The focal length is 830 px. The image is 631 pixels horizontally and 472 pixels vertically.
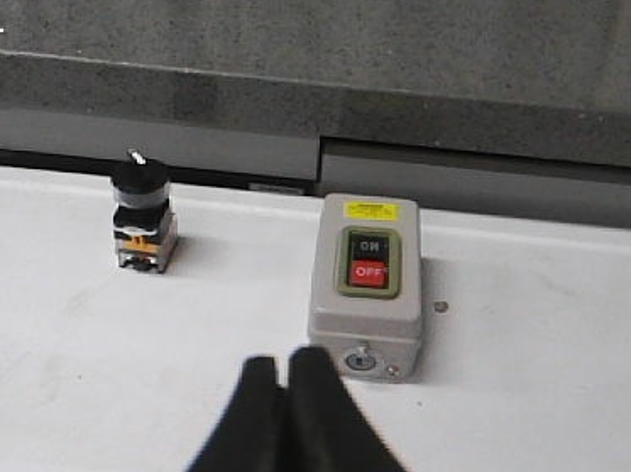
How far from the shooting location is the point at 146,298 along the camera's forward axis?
0.499m

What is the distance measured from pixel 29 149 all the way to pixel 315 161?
0.205 meters

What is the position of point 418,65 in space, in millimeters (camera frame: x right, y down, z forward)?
(67, -110, 536)

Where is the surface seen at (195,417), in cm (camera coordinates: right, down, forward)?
(-6.3, 9.4, 43.9)

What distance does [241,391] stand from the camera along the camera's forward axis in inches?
3.85

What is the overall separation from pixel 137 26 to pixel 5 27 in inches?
3.41

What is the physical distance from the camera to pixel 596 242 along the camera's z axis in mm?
562

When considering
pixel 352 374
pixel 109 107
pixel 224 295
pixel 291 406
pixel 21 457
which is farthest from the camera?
pixel 109 107

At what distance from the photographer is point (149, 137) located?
1.861 ft

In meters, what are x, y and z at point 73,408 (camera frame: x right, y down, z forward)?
(-0.127, 0.090, 0.438)

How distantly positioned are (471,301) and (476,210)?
0.299ft

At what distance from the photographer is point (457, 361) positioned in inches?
18.80

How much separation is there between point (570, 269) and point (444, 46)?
16.7 cm

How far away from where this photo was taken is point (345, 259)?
0.458m

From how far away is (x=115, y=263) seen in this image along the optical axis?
1.707 ft

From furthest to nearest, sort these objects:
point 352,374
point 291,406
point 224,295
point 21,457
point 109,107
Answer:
point 109,107 → point 224,295 → point 352,374 → point 21,457 → point 291,406

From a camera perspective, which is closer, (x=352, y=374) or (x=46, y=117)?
(x=352, y=374)

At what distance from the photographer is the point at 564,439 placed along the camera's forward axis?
0.444 meters

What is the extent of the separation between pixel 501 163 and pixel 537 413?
0.174 m

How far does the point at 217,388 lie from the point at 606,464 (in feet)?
0.661

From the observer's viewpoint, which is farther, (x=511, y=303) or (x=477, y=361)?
(x=511, y=303)

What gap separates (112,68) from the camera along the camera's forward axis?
1.703 feet

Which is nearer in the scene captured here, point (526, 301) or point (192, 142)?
point (526, 301)
